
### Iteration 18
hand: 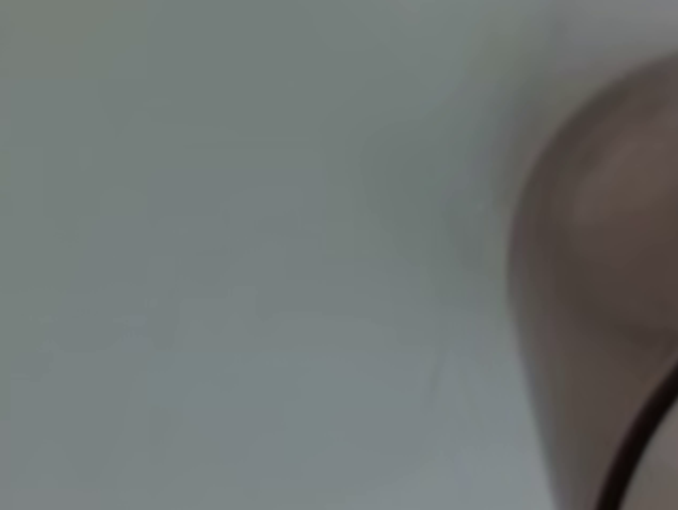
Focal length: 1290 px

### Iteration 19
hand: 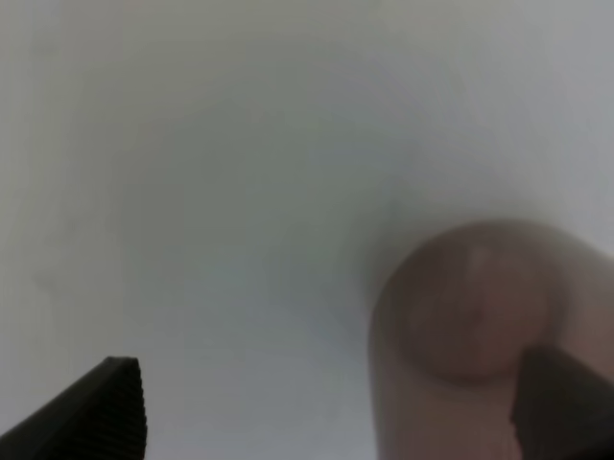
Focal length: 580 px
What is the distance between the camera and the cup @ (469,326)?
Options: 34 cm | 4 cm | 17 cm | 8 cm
17 cm
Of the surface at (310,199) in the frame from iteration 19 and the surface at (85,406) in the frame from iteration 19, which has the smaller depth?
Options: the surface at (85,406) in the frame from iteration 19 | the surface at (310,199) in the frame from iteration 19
the surface at (85,406) in the frame from iteration 19
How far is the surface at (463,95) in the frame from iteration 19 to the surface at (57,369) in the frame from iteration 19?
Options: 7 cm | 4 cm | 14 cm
14 cm
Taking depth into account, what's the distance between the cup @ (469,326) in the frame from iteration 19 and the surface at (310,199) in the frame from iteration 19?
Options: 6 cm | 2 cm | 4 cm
6 cm
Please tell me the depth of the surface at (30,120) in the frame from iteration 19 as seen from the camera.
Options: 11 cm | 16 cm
16 cm
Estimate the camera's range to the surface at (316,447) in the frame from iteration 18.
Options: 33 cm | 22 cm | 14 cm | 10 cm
22 cm
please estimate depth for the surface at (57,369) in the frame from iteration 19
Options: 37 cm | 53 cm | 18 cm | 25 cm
18 cm
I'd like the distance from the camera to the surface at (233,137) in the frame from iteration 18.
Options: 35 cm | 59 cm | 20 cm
20 cm
